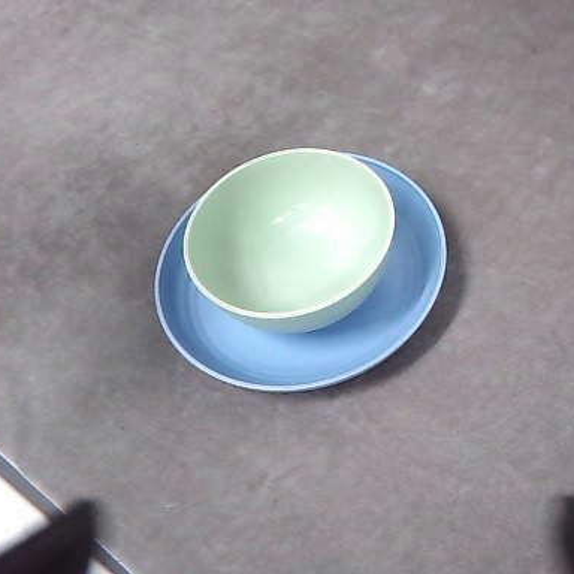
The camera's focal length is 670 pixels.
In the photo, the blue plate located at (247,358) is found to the left of the gripper.
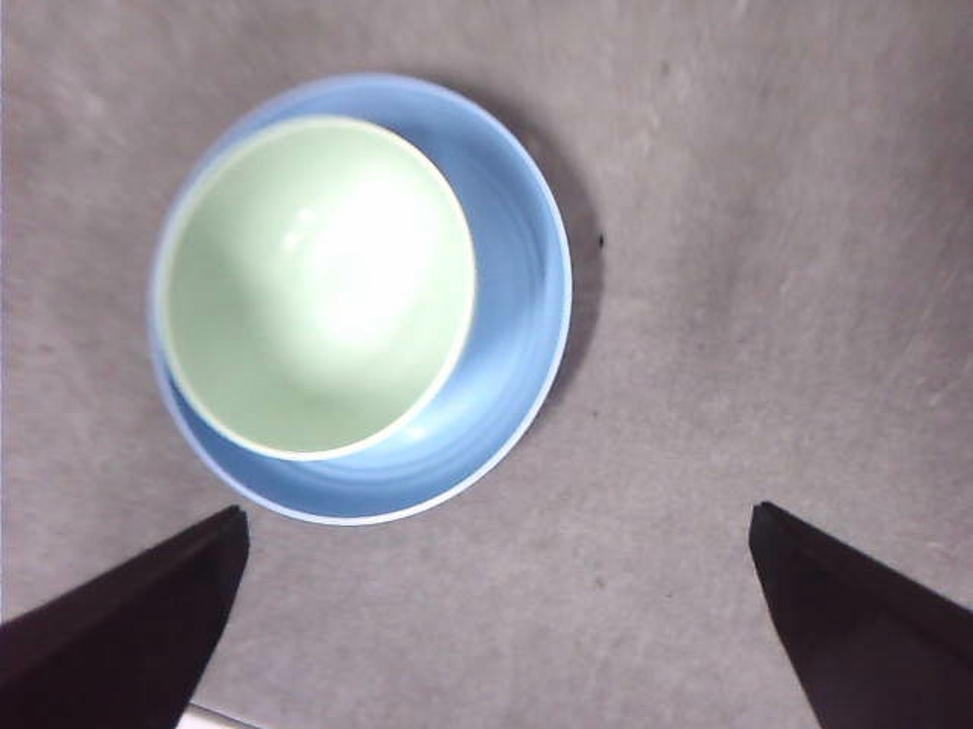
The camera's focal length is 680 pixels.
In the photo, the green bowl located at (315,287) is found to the left of the gripper.
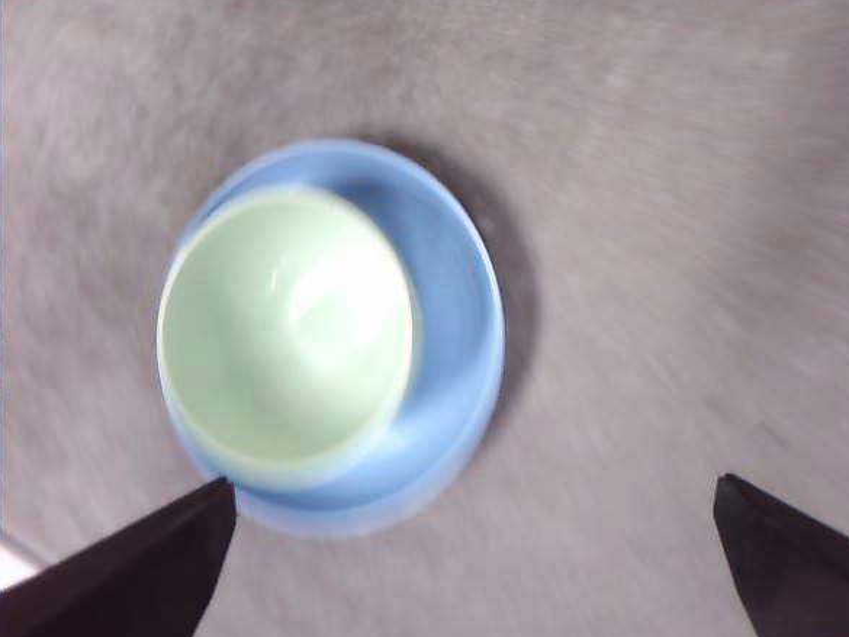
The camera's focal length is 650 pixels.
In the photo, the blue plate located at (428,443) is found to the left of the gripper.
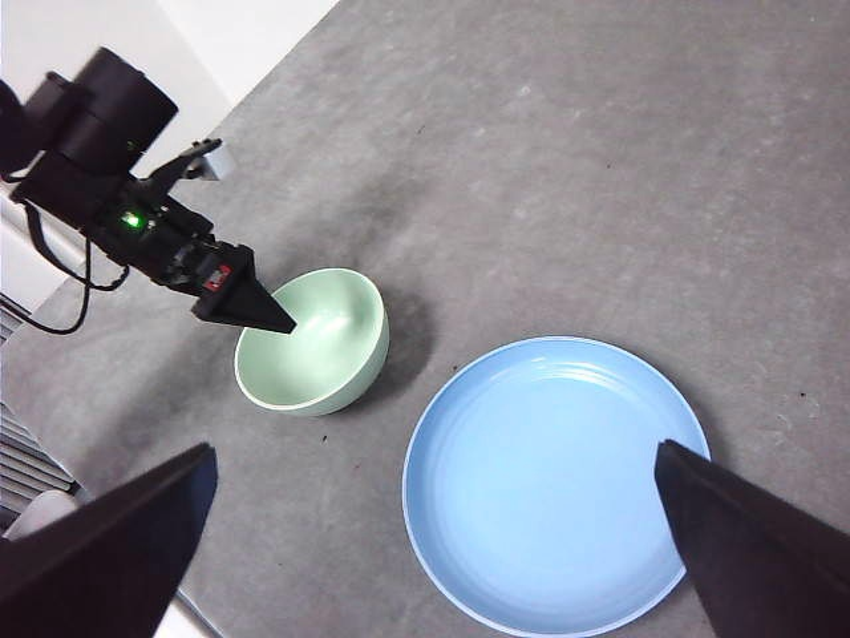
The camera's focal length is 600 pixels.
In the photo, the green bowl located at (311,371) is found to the left of the gripper.
